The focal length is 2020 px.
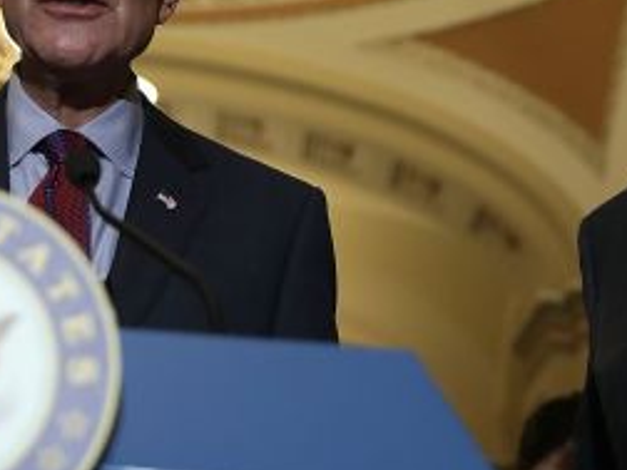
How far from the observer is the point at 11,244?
3.61 feet

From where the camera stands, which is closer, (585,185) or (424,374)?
(424,374)

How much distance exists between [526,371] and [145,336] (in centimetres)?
905

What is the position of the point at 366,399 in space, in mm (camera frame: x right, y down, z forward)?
(31, 94, 1164)

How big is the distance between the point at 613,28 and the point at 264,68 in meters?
1.67

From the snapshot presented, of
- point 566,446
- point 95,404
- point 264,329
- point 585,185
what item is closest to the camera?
point 95,404

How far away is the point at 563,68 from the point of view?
29.2ft

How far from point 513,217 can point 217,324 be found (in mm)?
8447

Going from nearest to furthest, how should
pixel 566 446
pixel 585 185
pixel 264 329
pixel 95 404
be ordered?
1. pixel 95 404
2. pixel 264 329
3. pixel 566 446
4. pixel 585 185

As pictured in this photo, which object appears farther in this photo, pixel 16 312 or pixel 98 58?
pixel 98 58

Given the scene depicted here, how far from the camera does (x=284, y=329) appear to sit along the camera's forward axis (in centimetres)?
184

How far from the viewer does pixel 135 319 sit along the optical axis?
171 cm

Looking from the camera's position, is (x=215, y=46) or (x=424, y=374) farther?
(x=215, y=46)

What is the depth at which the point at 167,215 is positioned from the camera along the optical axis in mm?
1889

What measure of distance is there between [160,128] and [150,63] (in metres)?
7.54

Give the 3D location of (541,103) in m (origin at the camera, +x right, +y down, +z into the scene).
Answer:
(1.01, -0.59, 9.09)

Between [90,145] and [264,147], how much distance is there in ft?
26.5

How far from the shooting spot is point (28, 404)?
3.52ft

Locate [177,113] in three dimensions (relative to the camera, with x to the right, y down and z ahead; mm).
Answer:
(-655, -589, 9757)

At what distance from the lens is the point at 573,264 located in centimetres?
944

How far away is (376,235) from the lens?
1099 centimetres

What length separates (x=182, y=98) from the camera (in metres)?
9.57

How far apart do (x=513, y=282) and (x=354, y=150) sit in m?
1.24
